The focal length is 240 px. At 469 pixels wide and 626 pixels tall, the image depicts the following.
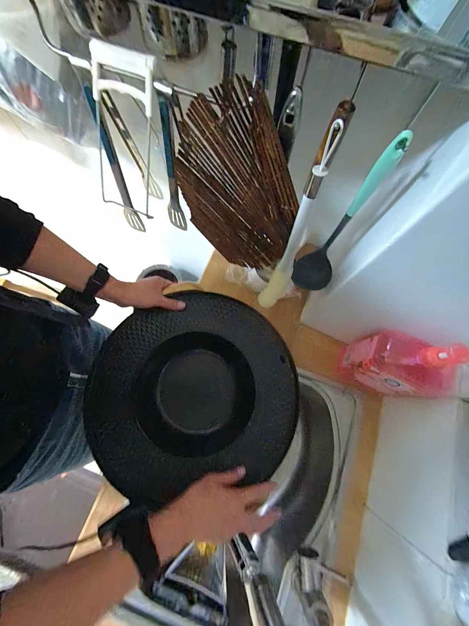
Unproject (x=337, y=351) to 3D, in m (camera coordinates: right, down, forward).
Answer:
(0.264, 0.099, 0.623)

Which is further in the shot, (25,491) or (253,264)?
(25,491)

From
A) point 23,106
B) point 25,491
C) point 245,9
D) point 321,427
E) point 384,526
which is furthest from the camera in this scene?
point 25,491

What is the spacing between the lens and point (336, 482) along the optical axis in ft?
1.864

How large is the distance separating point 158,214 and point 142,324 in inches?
23.54

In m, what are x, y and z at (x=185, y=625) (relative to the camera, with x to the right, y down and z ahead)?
(-0.094, 0.599, 0.465)

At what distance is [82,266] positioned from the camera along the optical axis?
1.439ft

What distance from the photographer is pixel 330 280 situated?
1.581 ft

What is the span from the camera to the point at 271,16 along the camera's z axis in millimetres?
208

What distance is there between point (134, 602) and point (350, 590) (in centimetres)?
42.3

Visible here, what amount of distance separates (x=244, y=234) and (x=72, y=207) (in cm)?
85.9

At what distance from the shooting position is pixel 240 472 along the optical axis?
448 mm

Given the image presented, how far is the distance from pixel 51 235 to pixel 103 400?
1.025ft

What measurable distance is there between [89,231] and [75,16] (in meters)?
0.835

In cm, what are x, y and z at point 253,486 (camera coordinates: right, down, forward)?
(3.4, 30.6, 42.7)

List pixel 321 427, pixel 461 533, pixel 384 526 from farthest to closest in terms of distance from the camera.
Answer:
pixel 321 427
pixel 384 526
pixel 461 533

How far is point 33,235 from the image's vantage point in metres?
0.385

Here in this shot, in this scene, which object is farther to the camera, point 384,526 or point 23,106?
point 384,526

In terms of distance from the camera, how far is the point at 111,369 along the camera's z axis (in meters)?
0.496

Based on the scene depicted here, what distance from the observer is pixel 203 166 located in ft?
1.177

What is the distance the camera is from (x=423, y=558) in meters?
0.376

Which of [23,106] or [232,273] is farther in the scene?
[232,273]

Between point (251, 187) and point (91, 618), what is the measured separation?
0.558 metres
